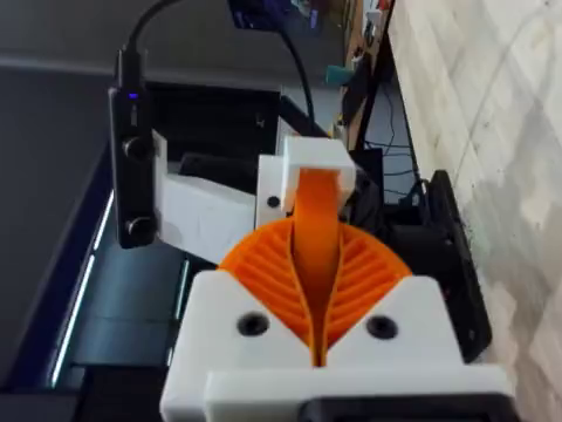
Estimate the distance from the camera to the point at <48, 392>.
It's 2.16 m away.
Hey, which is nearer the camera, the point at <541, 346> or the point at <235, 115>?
The point at <541, 346> is in front.
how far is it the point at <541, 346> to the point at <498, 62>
Estimated: 0.23 m.
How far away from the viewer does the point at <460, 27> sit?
0.44 m, roughly.
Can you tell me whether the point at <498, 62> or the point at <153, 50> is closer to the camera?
the point at <498, 62>
